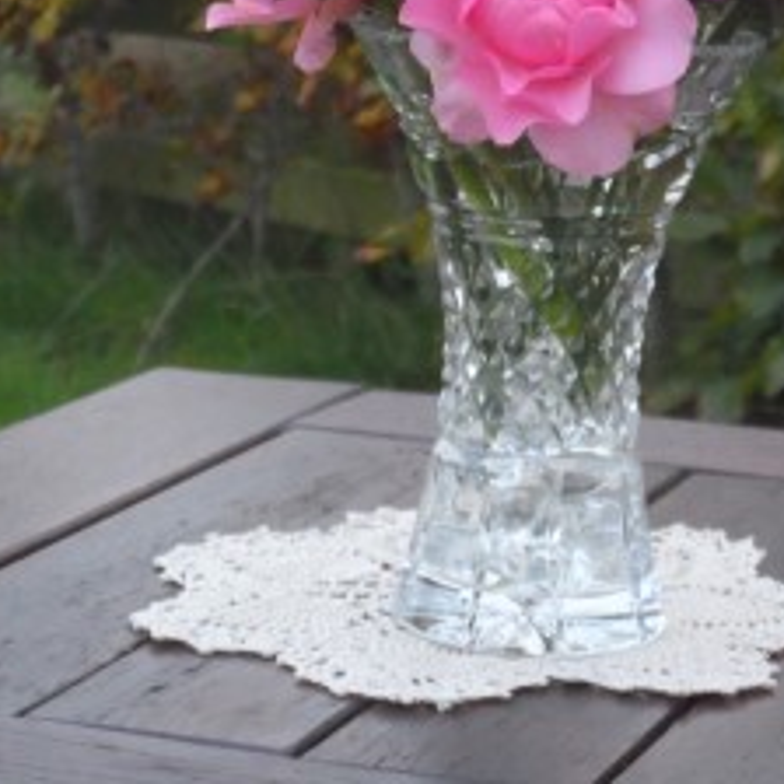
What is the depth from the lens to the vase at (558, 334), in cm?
106.0
